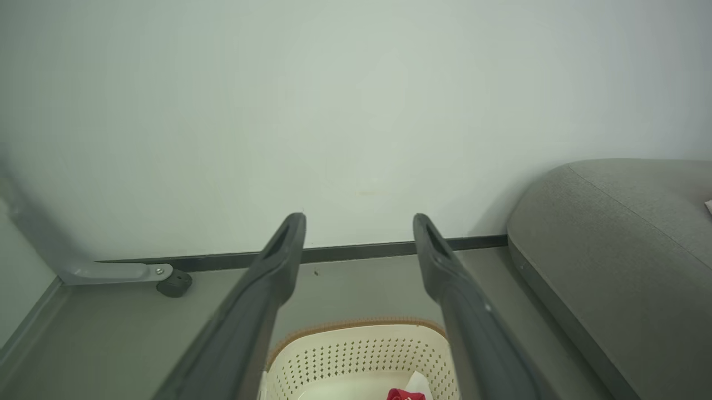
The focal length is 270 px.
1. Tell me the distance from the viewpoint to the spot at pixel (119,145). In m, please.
Maybe 0.423 m.
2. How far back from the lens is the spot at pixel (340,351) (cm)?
Approximately 43.8 cm.
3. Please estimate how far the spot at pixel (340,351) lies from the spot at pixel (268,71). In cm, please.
roughly 46.0 cm
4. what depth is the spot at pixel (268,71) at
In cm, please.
40.5 cm, roughly.
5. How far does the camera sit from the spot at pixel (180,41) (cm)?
About 35.9 cm.
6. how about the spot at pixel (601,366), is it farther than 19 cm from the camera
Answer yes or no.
Yes.
